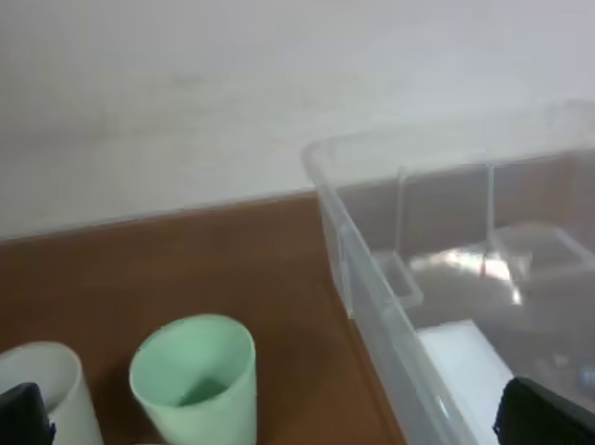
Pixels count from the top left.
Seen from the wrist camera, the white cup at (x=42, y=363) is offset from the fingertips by 16 cm to the left.
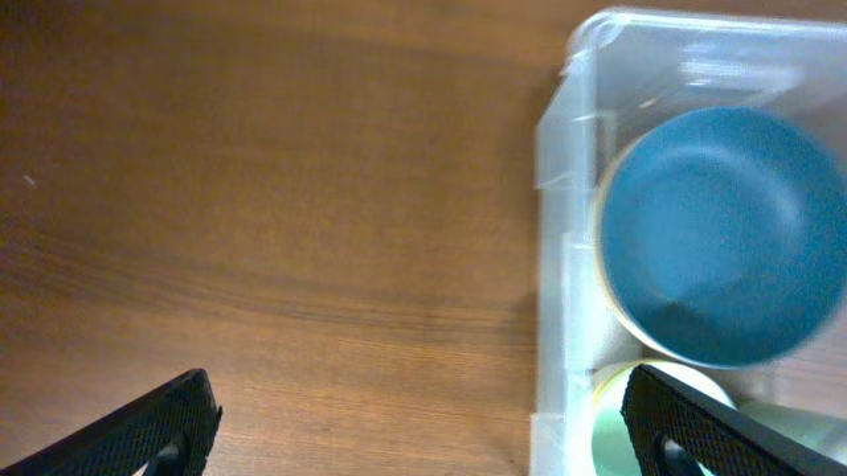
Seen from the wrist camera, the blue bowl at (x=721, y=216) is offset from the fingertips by 26 cm to the right.
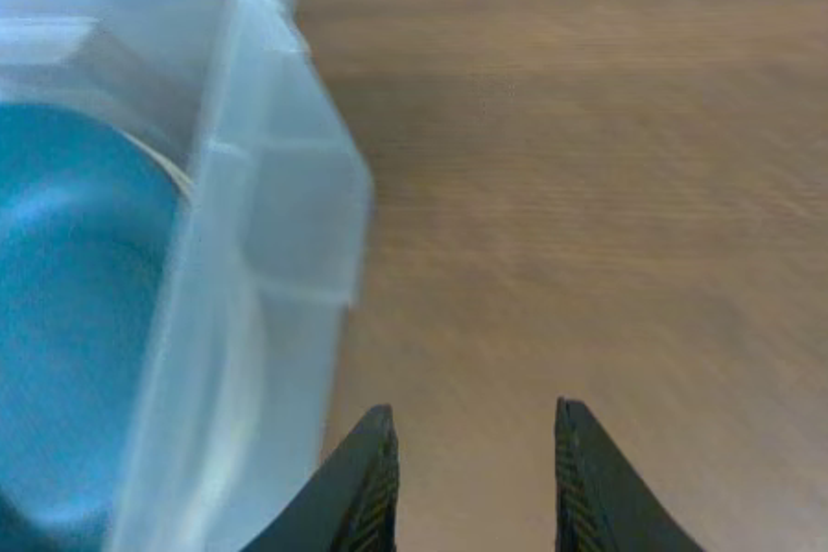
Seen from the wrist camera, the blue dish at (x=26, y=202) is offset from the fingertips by 19 cm to the left.
